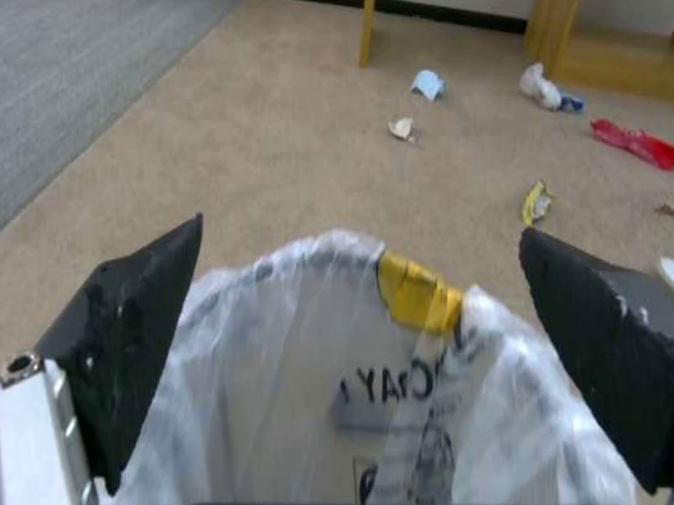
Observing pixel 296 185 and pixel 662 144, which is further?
pixel 662 144

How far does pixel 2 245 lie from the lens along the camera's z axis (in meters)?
0.649

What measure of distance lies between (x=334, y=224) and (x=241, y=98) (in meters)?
0.497

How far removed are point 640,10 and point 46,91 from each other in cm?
219.1

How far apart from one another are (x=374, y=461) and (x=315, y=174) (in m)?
0.620

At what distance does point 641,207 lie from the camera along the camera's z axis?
922 millimetres

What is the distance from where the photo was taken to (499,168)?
0.977m

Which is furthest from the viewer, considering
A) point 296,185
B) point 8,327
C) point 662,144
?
point 662,144

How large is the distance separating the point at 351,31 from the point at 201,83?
69.2 centimetres

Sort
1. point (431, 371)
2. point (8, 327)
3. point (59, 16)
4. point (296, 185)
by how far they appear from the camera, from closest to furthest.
point (431, 371) < point (8, 327) < point (296, 185) < point (59, 16)

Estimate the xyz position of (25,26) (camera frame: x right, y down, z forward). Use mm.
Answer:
(-1045, -569, 1306)

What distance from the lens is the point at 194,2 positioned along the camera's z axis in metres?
1.677

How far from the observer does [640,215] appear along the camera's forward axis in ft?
2.937

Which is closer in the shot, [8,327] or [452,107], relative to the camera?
[8,327]

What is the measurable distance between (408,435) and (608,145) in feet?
3.681

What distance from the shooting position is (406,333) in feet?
0.941

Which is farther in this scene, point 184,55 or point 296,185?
point 184,55

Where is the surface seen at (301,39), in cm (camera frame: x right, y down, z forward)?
(-13.2, -58.5, 146.6)

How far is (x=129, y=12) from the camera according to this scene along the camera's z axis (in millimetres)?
1510

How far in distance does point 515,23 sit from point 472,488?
1.899 meters

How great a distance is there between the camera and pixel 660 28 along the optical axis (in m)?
1.715

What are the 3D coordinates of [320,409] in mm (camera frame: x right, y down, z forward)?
(-13, 93, 322)

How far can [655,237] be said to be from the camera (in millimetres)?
848
